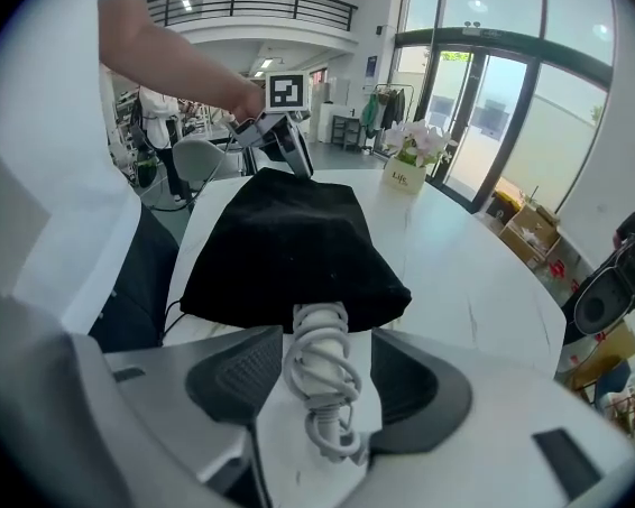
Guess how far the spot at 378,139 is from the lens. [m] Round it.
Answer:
3.14 metres
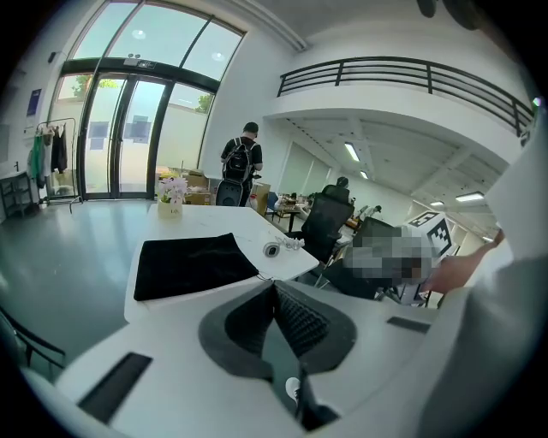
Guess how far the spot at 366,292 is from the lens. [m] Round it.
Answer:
0.85 metres
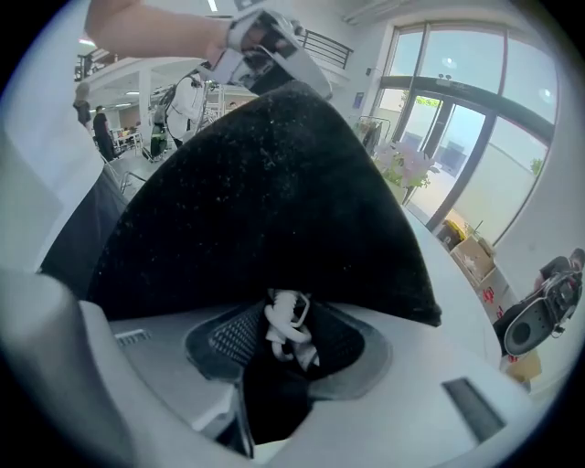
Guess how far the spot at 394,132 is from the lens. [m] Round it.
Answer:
2.10 metres
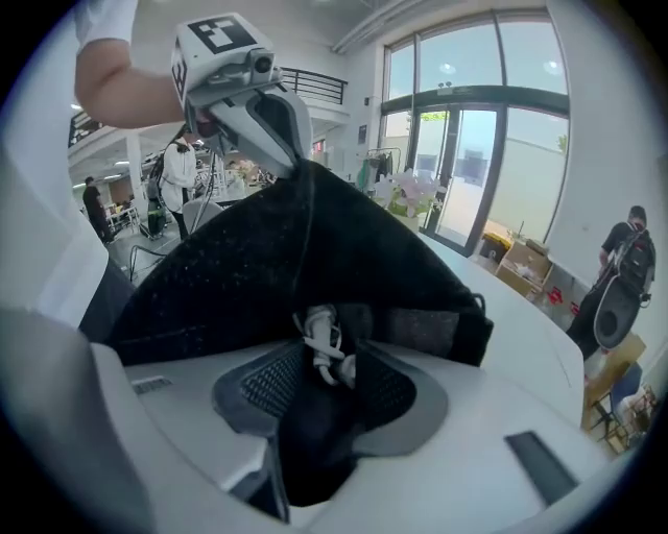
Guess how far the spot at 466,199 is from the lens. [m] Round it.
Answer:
1.94 metres
